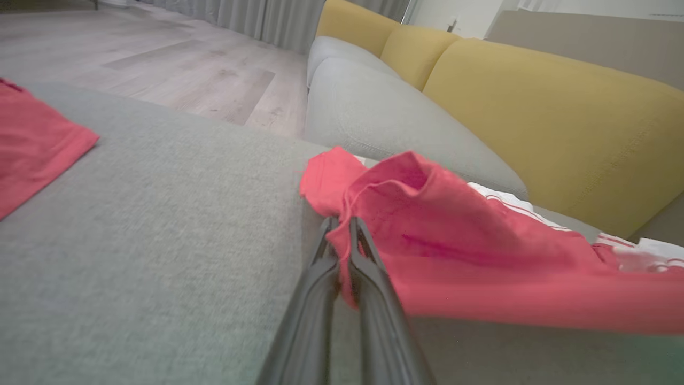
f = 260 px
Operator: How much distance separates the camera from the spot at column 329, row 99, in m?
Robot: Roughly 0.760 m.
Operator: In this picture, how far from the camera is the spot at column 466, row 73, in m?
Robot: Roughly 1.134 m.
Operator: What distance is the spot at column 422, row 85 from the camera at, in m?
Robot: Roughly 1.539 m.
Operator: Which of these two is further from the camera: the spot at column 76, row 128, the spot at column 109, row 115?
Robot: The spot at column 109, row 115.
Operator: Tell me the distance from the camera to the spot at column 137, row 79. Measure in m.
Robot: Roughly 1.173 m.
Operator: How far away does the spot at column 525, row 167 sit from the point where this was shot, in m?
Robot: Roughly 0.747 m.
Operator: dist the spot at column 466, row 73 to the spot at column 525, row 167, in m?
Robot: Roughly 0.607 m.
Operator: How far is the spot at column 137, row 79 to the spot at column 422, row 85, in m?
Robot: Roughly 1.481 m.
